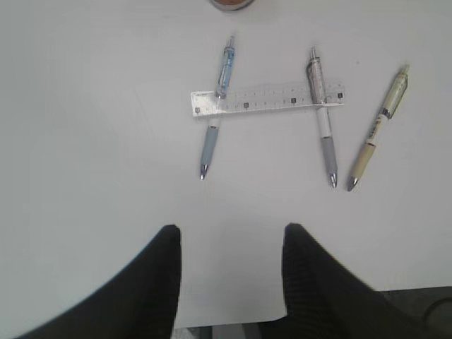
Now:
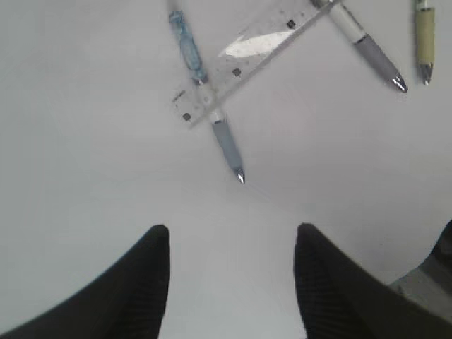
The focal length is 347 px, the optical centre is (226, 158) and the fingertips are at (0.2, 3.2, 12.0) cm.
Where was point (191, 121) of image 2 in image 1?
[198, 114]
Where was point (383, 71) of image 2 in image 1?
[328, 165]
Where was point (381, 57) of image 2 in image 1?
[332, 155]
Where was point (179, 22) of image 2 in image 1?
[230, 54]
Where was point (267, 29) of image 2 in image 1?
[278, 93]
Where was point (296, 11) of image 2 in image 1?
[300, 95]
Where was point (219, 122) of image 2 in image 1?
[213, 128]
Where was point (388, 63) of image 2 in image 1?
[333, 162]
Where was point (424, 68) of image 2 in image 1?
[351, 180]
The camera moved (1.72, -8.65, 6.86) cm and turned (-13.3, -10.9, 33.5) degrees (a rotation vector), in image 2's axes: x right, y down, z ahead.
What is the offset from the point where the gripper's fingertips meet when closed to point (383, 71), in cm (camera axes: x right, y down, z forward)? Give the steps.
In image 1: (328, 165)
Lens distortion: small
Without the rotation = (328, 165) rotated by (13.3, 10.9, -33.5) degrees = (368, -1)
Shift in y = -1 - 71 = -72 px
Pixels from centre = -1 - 158 = -159 px
Depth = (focal length * move down - pixels from centre * move ahead) / shift = (347 * (-8.65) - (-159) * 6.86) / (-72) = (-3001.55 - (-1090.74)) / (-72) = -1910.81 / (-72) = 26.5 cm
Right of the camera = (x - centre x) * depth / focal length = (383 - 226) * 26.5 / 347 = 12.0 cm
Down from the camera = (y - centre y) * depth / focal length = (71 - 158) * 26.5 / 347 = -6.6 cm
Offset = (right, down, depth) - fingertips = (12.0, -6.6, 26.5) - (0.2, 3.2, 12.0) = (11.8, -9.8, 14.5) cm
If I closed now, would that point be between the fingertips? no
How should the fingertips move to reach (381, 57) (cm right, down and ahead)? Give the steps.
In image 1: (332, 155)
Lens distortion: small
Without the rotation = (332, 155) rotated by (13.3, 10.9, -33.5) degrees = (366, -14)
Shift in y = -14 - 57 = -71 px
Pixels from centre = -14 - 158 = -172 px
Depth = (focal length * move down - pixels from centre * move ahead) / shift = (347 * (-8.65) - (-172) * 6.86) / (-71) = (-3001.55 - (-1179.92)) / (-71) = -1821.63 / (-71) = 25.7 cm
Right of the camera = (x - centre x) * depth / focal length = (381 - 226) * 25.7 / 347 = 11.5 cm
Down from the camera = (y - centre y) * depth / focal length = (57 - 158) * 25.7 / 347 = -7.5 cm
Offset = (right, down, depth) - fingertips = (11.5, -7.5, 25.7) - (0.2, 3.2, 12.0) = (11.3, -10.7, 13.7) cm
If I closed now, would that point be between the fingertips? no
